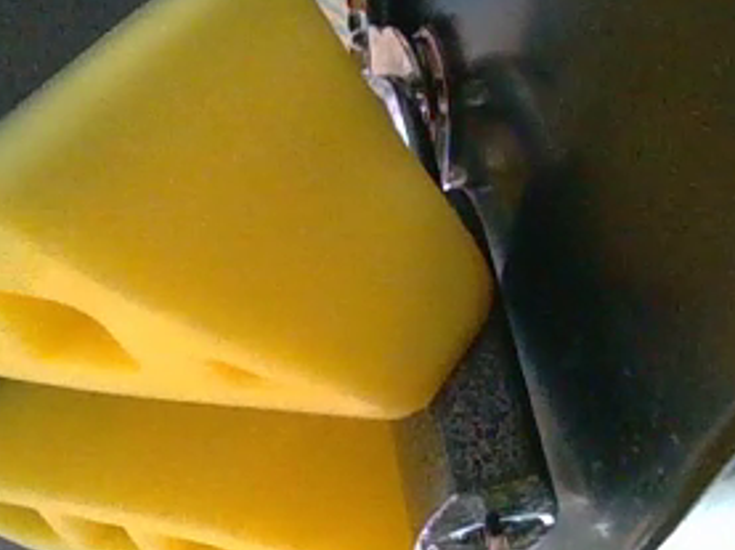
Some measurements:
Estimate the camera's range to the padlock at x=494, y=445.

8.4 centimeters

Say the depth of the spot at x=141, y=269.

7.7 centimeters

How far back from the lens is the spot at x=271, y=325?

7.9 centimeters

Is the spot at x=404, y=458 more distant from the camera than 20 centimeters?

Nope

